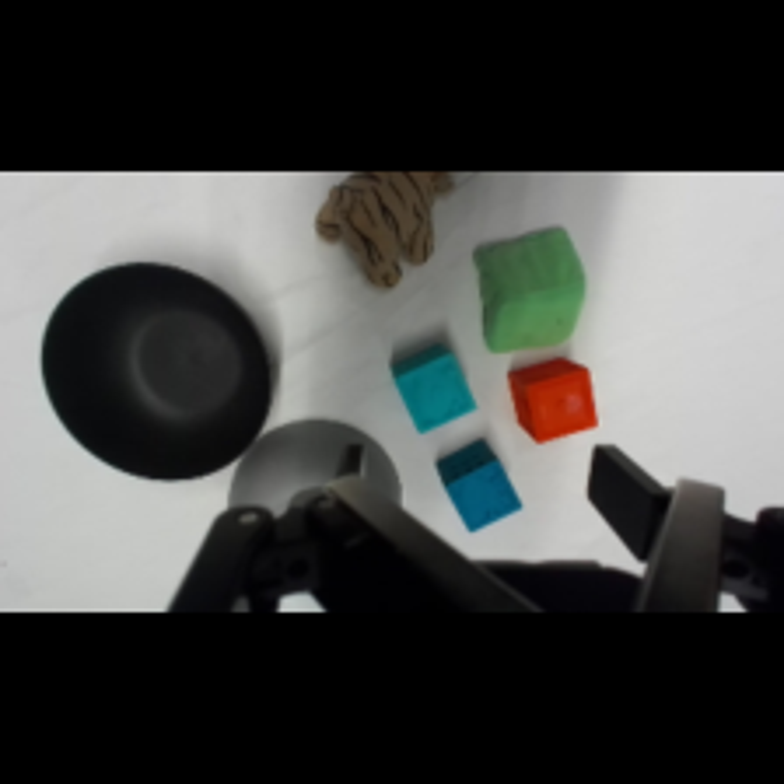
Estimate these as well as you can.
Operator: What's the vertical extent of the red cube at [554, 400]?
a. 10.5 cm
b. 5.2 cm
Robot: b
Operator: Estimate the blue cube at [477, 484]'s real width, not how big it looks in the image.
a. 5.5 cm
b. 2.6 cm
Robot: a
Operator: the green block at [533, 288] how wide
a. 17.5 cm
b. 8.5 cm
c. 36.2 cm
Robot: b
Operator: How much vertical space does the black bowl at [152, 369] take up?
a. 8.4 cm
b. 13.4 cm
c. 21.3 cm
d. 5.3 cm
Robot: d
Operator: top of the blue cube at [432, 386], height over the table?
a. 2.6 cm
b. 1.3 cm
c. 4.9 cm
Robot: c
